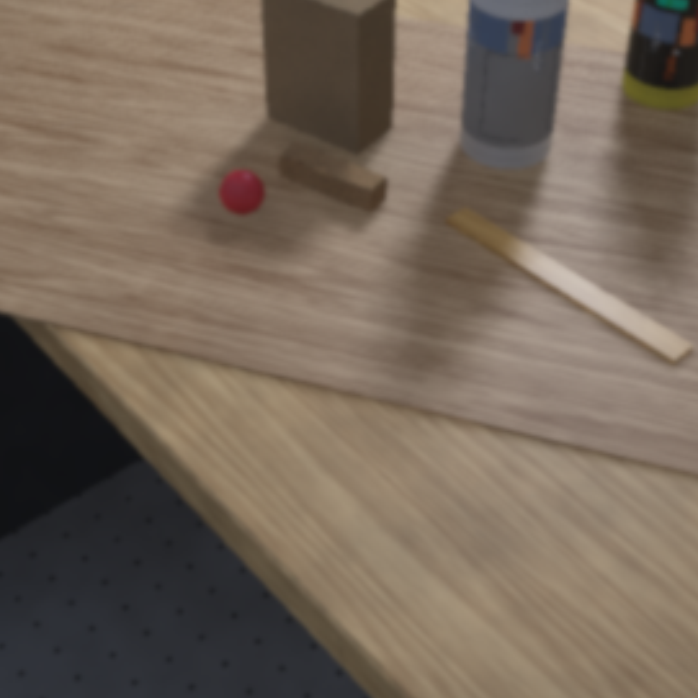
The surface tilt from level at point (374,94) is 90 deg.
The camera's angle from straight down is 46 deg.
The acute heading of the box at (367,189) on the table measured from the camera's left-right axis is 34 deg.
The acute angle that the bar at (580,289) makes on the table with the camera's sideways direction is 47 deg.
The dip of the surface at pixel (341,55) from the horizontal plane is 90 deg.
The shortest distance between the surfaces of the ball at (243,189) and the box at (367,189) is 0.025 meters.
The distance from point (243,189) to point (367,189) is 0.070 meters.
